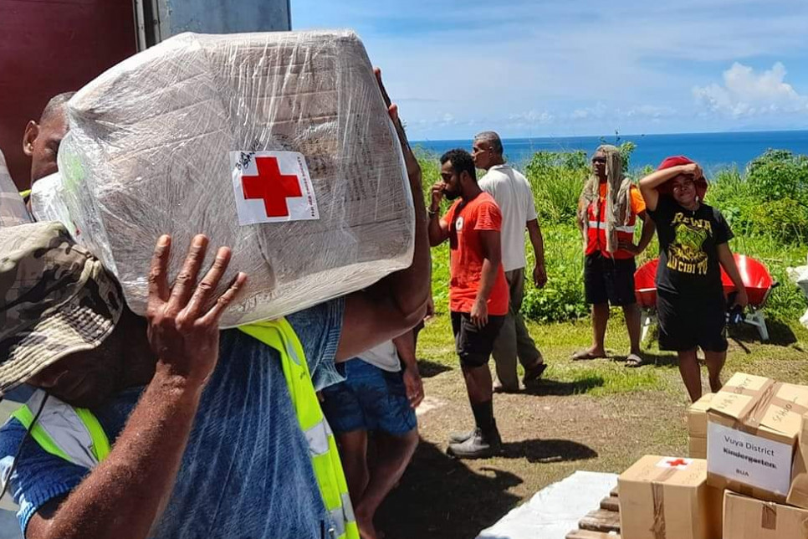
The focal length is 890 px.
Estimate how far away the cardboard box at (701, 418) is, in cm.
321.3
